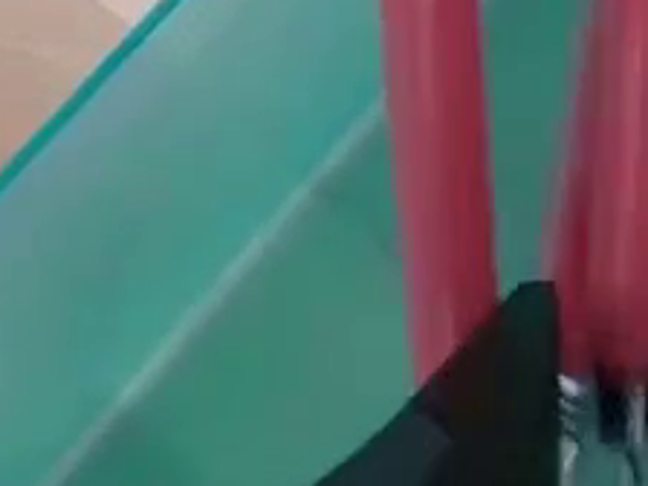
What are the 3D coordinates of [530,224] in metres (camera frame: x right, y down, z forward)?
(0.034, -0.003, 0.154)

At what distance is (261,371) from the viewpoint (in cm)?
16.0

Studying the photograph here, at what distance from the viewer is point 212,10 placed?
0.554ft

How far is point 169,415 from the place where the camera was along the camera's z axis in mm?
162

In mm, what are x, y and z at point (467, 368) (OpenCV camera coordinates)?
(12, 11, 80)

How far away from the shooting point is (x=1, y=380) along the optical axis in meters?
0.168

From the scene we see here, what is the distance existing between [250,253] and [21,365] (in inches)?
1.58

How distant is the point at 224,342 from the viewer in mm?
162

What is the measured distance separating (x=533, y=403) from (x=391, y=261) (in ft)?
0.280

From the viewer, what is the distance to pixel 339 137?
162mm

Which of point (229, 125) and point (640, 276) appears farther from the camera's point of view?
point (229, 125)

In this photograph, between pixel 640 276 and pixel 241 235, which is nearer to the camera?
pixel 640 276

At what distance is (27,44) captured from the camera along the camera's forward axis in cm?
17.5

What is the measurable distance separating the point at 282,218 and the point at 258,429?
0.034 m

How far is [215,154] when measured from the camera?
0.544ft

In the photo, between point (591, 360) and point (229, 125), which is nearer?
point (591, 360)

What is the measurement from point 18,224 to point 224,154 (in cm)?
3.5

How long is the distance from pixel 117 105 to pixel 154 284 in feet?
0.103

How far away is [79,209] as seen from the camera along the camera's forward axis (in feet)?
0.554

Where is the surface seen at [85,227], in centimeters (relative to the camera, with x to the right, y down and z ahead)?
(-3.8, -0.3, 16.8)

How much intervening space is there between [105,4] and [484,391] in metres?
0.122
